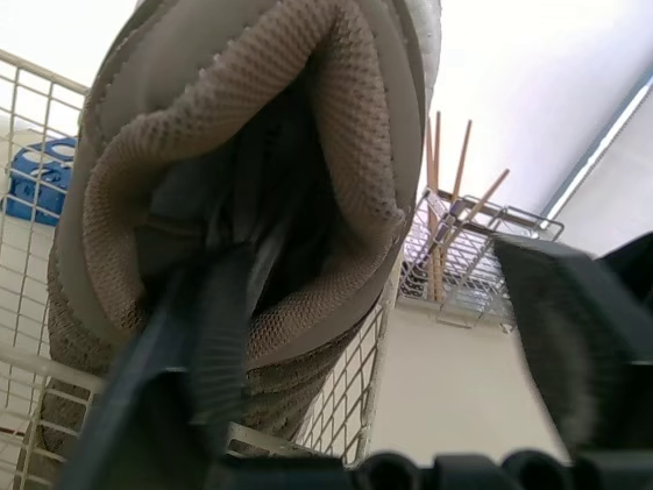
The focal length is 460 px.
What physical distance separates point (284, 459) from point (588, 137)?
956mm

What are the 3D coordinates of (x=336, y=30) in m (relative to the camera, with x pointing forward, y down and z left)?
(0.061, -0.029, -0.001)

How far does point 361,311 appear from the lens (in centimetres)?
10.2

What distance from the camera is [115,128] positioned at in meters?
0.067

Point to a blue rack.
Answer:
(36, 194)

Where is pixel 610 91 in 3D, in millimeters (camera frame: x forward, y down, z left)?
(806, -275, -508)

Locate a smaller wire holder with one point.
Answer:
[477,257]

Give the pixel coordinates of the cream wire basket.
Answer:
(14, 357)

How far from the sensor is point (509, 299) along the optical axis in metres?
0.094

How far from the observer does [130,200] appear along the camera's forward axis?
71 mm

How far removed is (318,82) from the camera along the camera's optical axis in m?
0.065

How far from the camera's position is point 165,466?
2.81 inches

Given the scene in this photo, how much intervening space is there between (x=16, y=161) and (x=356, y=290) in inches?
17.23

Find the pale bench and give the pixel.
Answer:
(455, 386)

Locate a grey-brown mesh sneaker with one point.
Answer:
[281, 107]

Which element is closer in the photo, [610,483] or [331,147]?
[610,483]

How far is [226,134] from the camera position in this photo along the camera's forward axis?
65 millimetres

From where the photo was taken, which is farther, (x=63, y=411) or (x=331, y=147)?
(x=63, y=411)

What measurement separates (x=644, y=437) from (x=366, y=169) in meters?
0.058

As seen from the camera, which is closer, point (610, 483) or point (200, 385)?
point (610, 483)

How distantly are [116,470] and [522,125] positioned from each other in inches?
34.83

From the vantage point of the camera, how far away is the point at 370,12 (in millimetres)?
62
